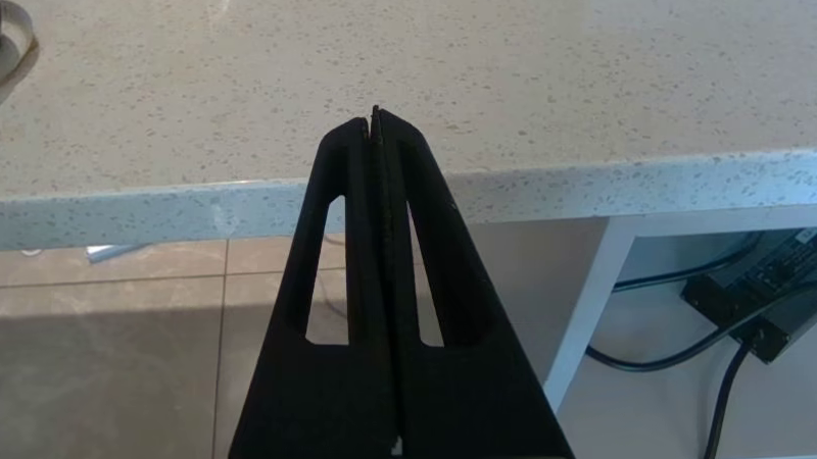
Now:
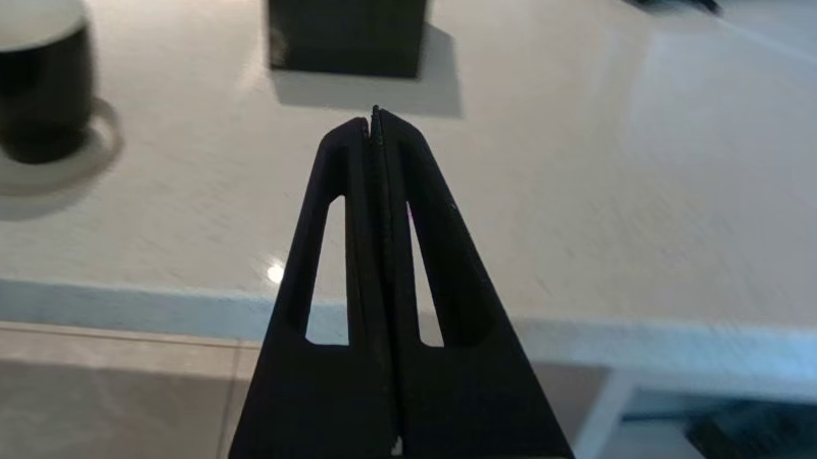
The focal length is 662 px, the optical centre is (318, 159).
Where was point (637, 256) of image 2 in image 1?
[626, 95]
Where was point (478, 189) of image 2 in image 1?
[444, 46]
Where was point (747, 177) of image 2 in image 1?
[736, 2]
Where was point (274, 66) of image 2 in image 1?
out of view
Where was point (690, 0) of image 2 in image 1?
out of view
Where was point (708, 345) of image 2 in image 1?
[712, 179]
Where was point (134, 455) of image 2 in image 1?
[133, 393]
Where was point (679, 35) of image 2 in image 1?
out of view
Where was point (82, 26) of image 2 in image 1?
out of view
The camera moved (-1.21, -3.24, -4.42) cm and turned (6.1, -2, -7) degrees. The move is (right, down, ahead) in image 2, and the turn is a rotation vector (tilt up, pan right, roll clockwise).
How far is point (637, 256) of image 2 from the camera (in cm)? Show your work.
In image 1: (626, 95)
Lens distortion: small
Without the rotation = (626, 95) rotated by (-6.1, 2, 7) degrees = (655, 205)
Parallax in y = 205 - 256 = -51 px
Pixels from centre = 205 - 159 = 46 px
Depth = (focal length · move down - pixels from centre · move ahead) / parallax = (662 · (-3.24) - 46 · (-4.42)) / (-51) = (-2144.88 - (-203.32)) / (-51) = -1941.56 / (-51) = 38.1 cm
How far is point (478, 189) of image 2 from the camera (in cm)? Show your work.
In image 1: (444, 46)
Lens distortion: small
Without the rotation = (444, 46) rotated by (-6.1, 2, 7) degrees = (475, 134)
Parallax in y = 134 - 189 = -55 px
Pixels from centre = 134 - 159 = -25 px
Depth = (focal length · move down - pixels from centre · move ahead) / parallax = (662 · (-3.24) - (-25) · (-4.42)) / (-55) = (-2144.88 - 110.5) / (-55) = -2255.38 / (-55) = 41.0 cm
